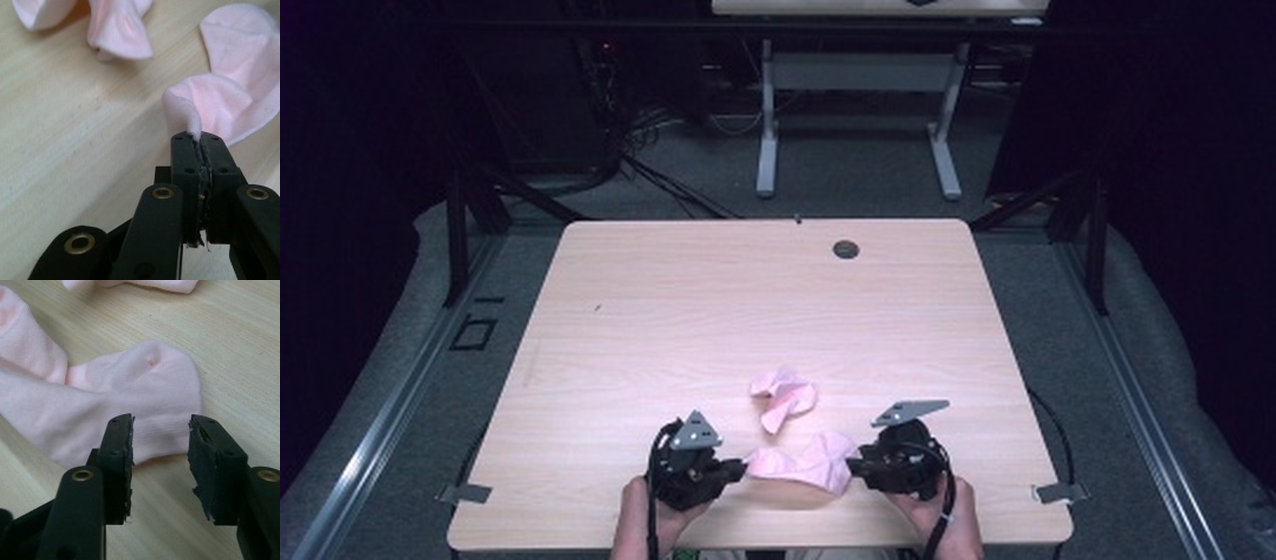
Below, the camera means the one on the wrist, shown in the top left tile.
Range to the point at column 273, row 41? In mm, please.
Approximately 164 millimetres
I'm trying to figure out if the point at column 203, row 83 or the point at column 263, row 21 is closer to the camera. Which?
The point at column 203, row 83
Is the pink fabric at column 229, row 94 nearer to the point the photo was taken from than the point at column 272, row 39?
Yep
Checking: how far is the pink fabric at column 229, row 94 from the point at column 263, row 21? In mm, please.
Approximately 83 millimetres
